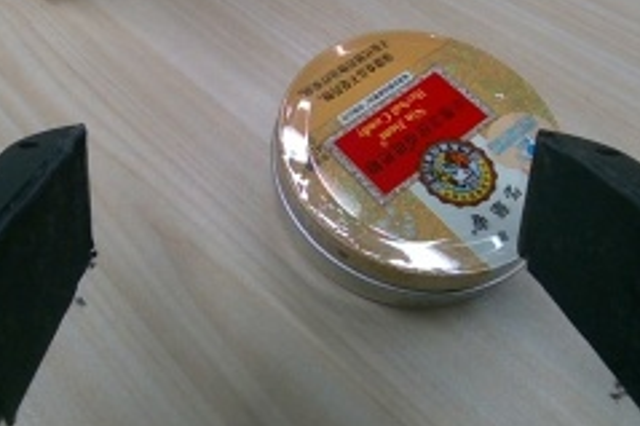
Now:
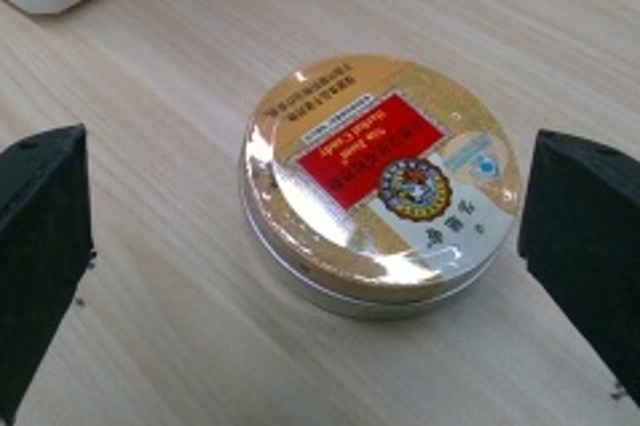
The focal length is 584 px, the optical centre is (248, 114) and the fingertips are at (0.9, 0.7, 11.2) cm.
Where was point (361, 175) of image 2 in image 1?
[401, 157]
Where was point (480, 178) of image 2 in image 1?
[526, 161]
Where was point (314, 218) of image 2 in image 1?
[352, 202]
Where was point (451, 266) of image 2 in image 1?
[496, 254]
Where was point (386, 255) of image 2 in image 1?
[429, 242]
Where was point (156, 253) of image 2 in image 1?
[185, 235]
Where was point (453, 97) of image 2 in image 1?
[497, 76]
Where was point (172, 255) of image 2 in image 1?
[201, 238]
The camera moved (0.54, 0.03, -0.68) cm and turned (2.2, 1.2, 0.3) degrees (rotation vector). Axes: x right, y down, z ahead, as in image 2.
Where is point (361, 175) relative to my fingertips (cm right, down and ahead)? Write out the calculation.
Same point in image 1: (401, 157)
Lens distortion: small
With the camera's turn undone = (401, 157) rotated by (-2.2, -1.2, -0.3) degrees = (389, 179)
Parallax in x = 389 - 361 = 28 px
Pixels from centre = 389 - 248 = 141 px
Depth = (focal length * move right - pixels from centre * move ahead) / parallax = (584 * 0.54 - 141 * (-0.68)) / 28 = (315.36 - (-95.88)) / 28 = 411.24 / 28 = 14.7 cm
Right of the camera = (x - centre x) * depth / focal length = (361 - 248) * 14.7 / 584 = 2.8 cm
Down from the camera = (y - centre y) * depth / focal length = (175 - 114) * 14.7 / 584 = 1.5 cm
From the fingertips = (right, down, depth) - fingertips = (2.8, 1.5, 14.7) - (0.9, 0.7, 11.2) = (1.9, 0.8, 3.5) cm
Is that point where the fingertips would close? no
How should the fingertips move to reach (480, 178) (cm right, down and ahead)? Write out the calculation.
Same point in image 1: (526, 161)
Lens distortion: small
With the camera's turn undone = (526, 161) rotated by (-2.2, -1.2, -0.3) degrees = (512, 182)
Parallax in x = 512 - 480 = 32 px
Pixels from centre = 512 - 248 = 264 px
Depth = (focal length * move right - pixels from centre * move ahead) / parallax = (584 * 0.54 - 264 * (-0.68)) / 32 = (315.36 - (-179.52)) / 32 = 494.88 / 32 = 15.5 cm
Right of the camera = (x - centre x) * depth / focal length = (480 - 248) * 15.5 / 584 = 6.2 cm
Down from the camera = (y - centre y) * depth / focal length = (178 - 114) * 15.5 / 584 = 1.7 cm
From the fingertips = (right, down, depth) - fingertips = (6.2, 1.7, 15.5) - (0.9, 0.7, 11.2) = (5.3, 1.0, 4.3) cm
Is that point where the fingertips would close? no
